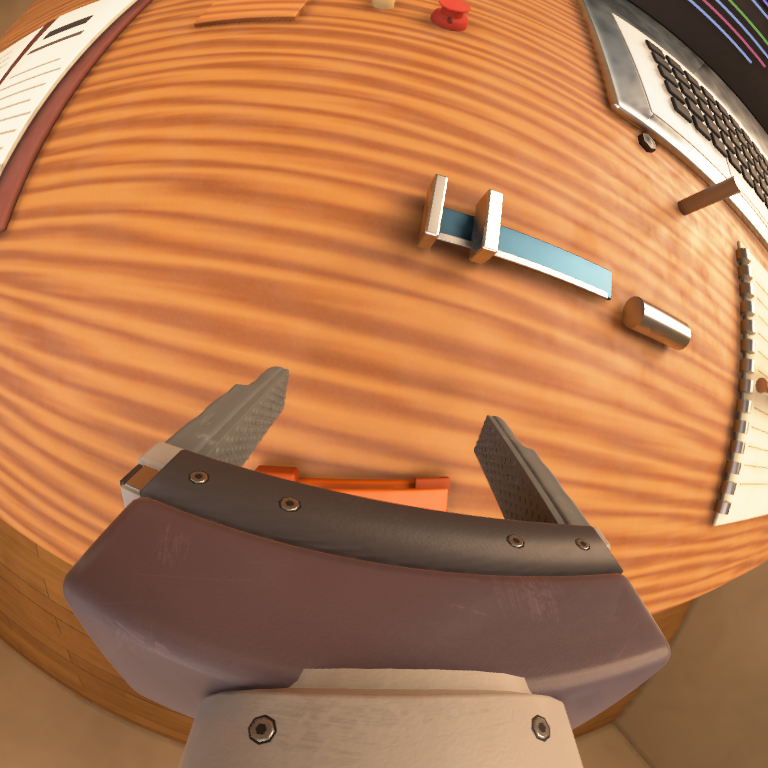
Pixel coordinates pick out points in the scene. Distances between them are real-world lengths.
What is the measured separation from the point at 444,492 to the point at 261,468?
0.409 ft

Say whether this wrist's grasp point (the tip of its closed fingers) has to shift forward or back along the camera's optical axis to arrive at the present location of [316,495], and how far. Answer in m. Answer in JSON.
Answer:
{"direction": "back", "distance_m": 0.115}

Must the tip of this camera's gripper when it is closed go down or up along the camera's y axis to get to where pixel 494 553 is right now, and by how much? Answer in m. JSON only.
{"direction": "down", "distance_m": 0.020}

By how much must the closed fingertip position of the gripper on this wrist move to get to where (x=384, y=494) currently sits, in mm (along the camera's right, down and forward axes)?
(0, 57, 32)

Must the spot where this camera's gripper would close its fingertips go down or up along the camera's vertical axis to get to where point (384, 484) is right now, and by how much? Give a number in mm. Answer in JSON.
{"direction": "down", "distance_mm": 53}

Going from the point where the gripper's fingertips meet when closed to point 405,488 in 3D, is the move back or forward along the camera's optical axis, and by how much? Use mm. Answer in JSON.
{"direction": "forward", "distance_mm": 44}

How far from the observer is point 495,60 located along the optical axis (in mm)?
236

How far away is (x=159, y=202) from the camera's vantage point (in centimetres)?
20.8

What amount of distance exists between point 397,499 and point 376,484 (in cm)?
1.8

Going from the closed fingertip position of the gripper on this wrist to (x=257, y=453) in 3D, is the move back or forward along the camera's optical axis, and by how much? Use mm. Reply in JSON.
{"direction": "forward", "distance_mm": 40}

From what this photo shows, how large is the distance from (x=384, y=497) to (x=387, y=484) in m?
0.012

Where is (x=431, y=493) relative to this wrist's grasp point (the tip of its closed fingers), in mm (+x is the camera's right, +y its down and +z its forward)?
(31, 58, 35)

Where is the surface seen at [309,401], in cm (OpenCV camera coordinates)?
(-5.1, 1.2, 22.8)

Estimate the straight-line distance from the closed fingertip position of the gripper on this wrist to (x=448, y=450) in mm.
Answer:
78

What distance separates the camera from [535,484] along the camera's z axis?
11.9 centimetres

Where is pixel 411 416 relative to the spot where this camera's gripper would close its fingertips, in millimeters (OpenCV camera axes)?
(18, 7, 51)

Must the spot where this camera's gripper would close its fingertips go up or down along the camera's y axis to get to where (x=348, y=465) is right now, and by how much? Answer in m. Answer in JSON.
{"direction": "down", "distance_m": 0.041}

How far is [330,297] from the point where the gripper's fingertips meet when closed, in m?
0.094

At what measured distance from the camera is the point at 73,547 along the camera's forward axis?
20.4 centimetres

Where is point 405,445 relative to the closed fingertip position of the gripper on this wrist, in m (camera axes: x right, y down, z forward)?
(0.014, 0.028, 0.051)
